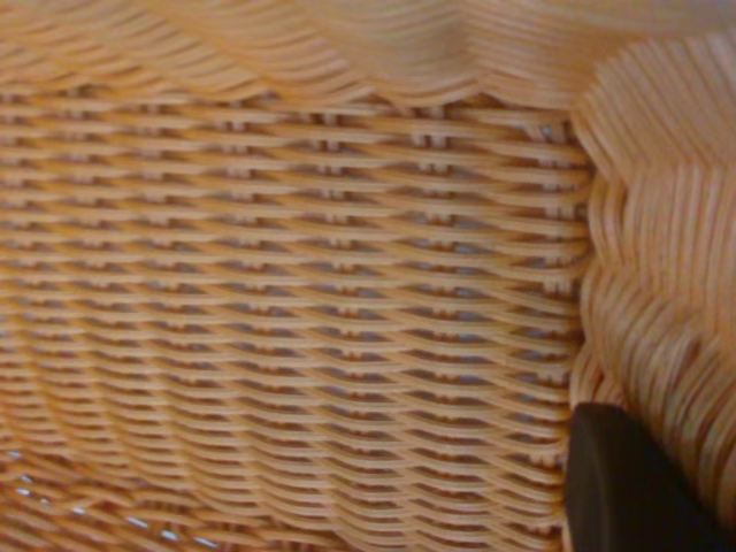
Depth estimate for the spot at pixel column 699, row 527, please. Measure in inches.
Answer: The depth is 3.4in.
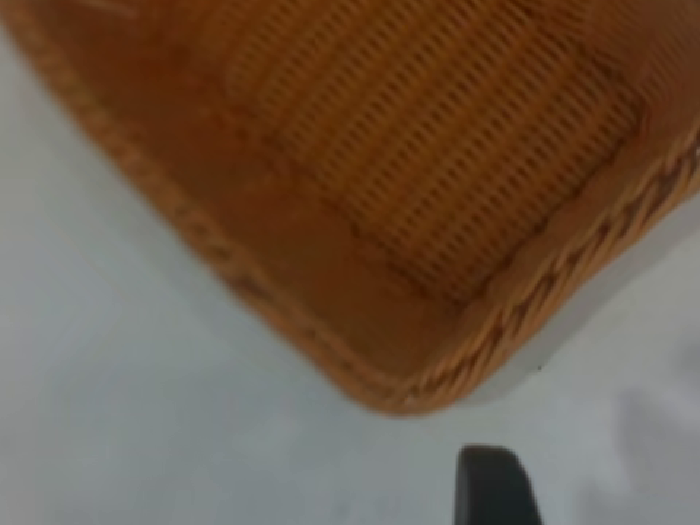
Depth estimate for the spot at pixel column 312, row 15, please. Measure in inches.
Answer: The depth is 17.1in.
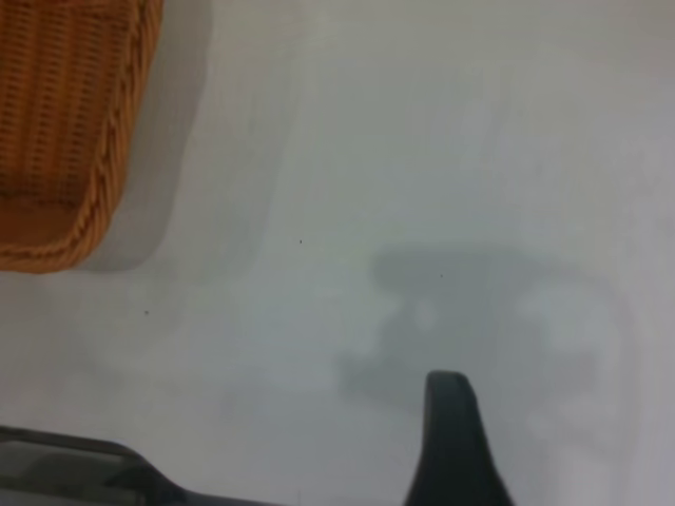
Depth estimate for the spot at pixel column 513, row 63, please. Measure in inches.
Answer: The depth is 16.6in.
